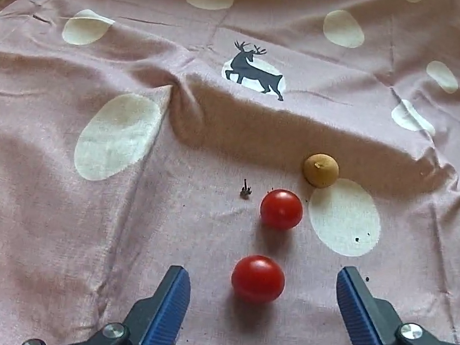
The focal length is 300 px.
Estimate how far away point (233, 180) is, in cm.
21.6
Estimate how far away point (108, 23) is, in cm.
24.4
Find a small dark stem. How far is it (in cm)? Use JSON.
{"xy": [246, 188], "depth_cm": 21.1}
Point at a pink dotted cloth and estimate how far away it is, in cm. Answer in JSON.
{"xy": [71, 219], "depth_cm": 14.3}
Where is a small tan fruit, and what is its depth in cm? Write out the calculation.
Pixel: (320, 170)
Edge pixels: (308, 157), (332, 184)
Size in pixels = sqrt((332 - 308)**2 + (184 - 157)**2) = 36 px
Real size ~ 2.8 cm
Distance from the camera = focal length * real size / size in pixels = 300 * 2.8 / 36 = 23.3 cm
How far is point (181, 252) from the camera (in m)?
0.175
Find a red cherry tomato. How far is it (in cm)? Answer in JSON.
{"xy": [257, 279], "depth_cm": 15.9}
